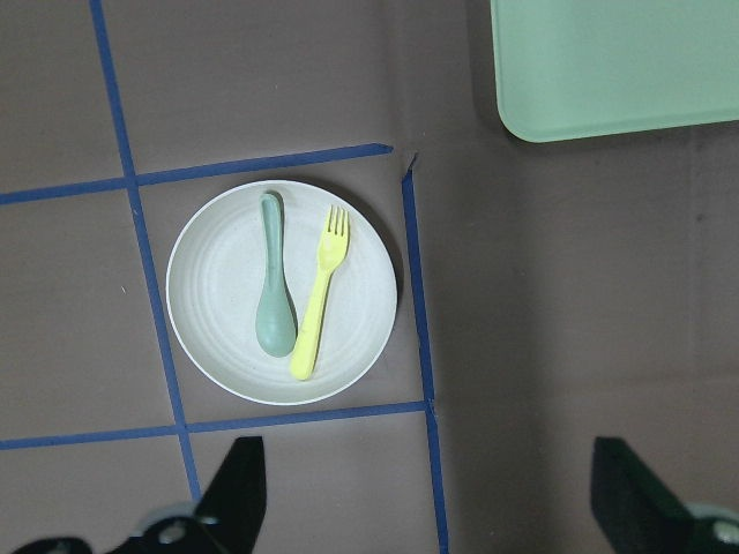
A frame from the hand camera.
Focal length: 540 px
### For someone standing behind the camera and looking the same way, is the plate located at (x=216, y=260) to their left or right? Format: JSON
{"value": "left"}

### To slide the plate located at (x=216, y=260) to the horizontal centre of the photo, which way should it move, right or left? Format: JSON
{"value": "right"}

